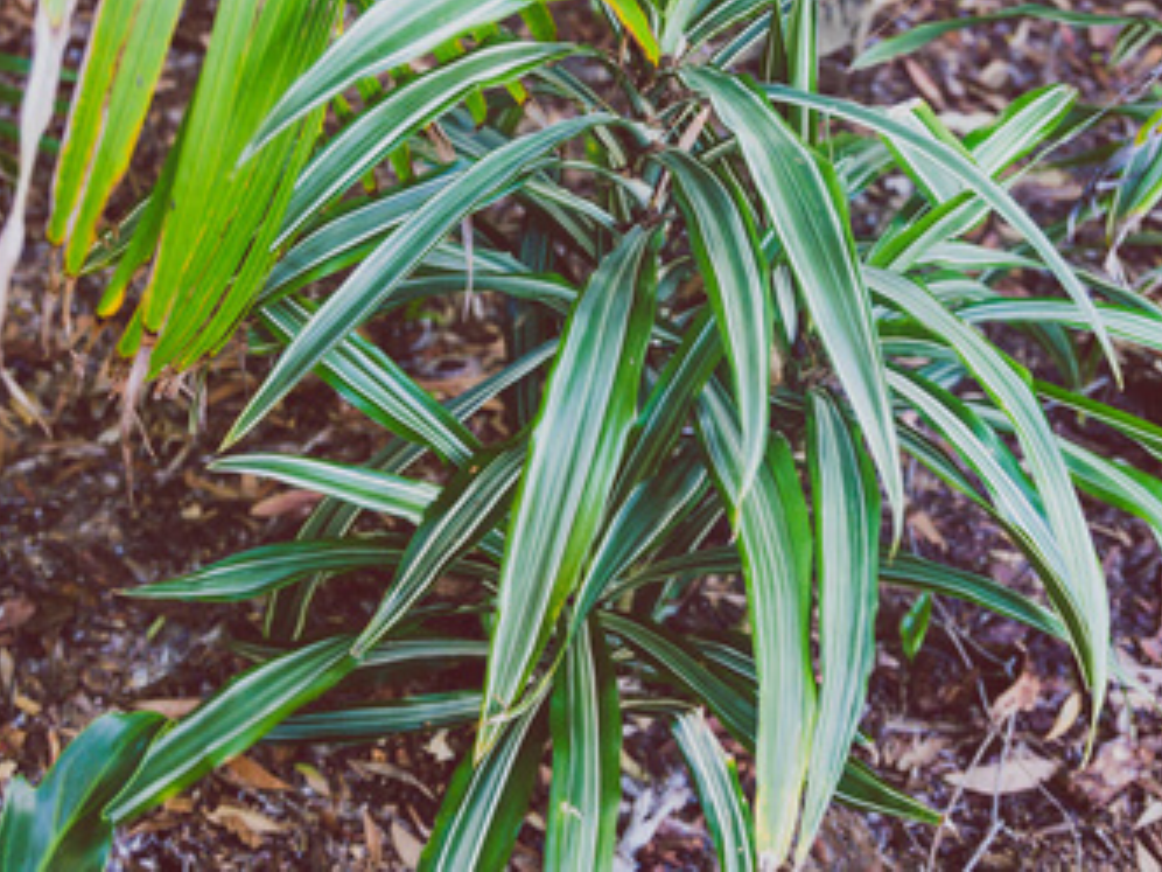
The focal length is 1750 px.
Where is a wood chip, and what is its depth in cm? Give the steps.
Pixel: (1006, 775)
Endpoints: (946, 779), (1058, 768)
Span in the image = sqrt((1058 - 946)**2 + (779 - 768)**2) = 113 px
Physical span ~ 7.3 cm
Distance = focal length * physical span / span in the image = 1750 * 7.3 / 113 = 113.1 cm
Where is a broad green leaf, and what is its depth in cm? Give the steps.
Pixel: (568, 467)
Endpoints: (484, 751), (638, 232)
Span in the image = sqrt((638 - 484)**2 + (751 - 232)**2) = 541 px
Physical span ~ 24.2 cm
Distance = focal length * physical span / span in the image = 1750 * 24.2 / 541 = 78.3 cm
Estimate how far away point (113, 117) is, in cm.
66.6
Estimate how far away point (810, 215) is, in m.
0.751
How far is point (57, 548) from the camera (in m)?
1.194
